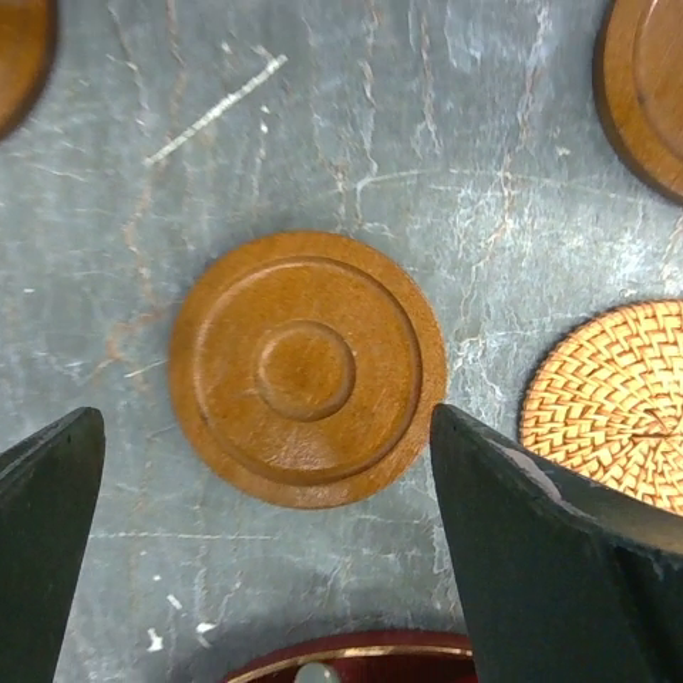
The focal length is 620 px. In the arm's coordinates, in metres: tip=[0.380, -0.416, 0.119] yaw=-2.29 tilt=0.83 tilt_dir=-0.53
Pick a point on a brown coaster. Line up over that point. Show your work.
Brown coaster: at (305, 342)
Spot straight below the gripper: (315, 372)
Gap right in the image ≈ -0.004 m
Gap up in the image ≈ 0.012 m
Image right, in the arm's axes = (cos(yaw), sin(yaw)) = (cos(-2.29), sin(-2.29)) = (-0.659, -0.752)
Image up, in the arm's axes = (-sin(yaw), cos(yaw)) = (0.752, -0.659)
Move = gap right × image right + gap up × image up = -0.004 × (-0.659, -0.752) + 0.012 × (0.752, -0.659) = (0.012, -0.005) m
Goal = tip + move = (0.380, -0.416) + (0.012, -0.005) = (0.392, -0.421) m
Distance to move = √(0.012² + (-0.005)²) = 0.013 m
Lined up already (within 0.02 m)? 0.013 < 0.02, so yes
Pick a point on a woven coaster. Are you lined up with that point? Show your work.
Woven coaster: at (670, 404)
Spot straight below the gripper: (315, 372)
Gap right in the image ≈ 0.130 m
Gap up in the image ≈ -0.009 m
Image right, in the arm's axes = (cos(yaw), sin(yaw)) = (cos(-2.29), sin(-2.29)) = (-0.659, -0.752)
Image up, in the arm's axes = (-sin(yaw), cos(yaw)) = (0.752, -0.659)
Move = gap right × image right + gap up × image up = 0.130 × (-0.659, -0.752) + (-0.009) × (0.752, -0.659) = (-0.092, -0.092) m
Goal = tip + move = (0.380, -0.416) + (-0.092, -0.092) = (0.288, -0.508) m
Distance to move = √((-0.092)² + (-0.092)²) = 0.130 m
Lined up (within 0.02 m)? 0.130 ≥ 0.02, so no
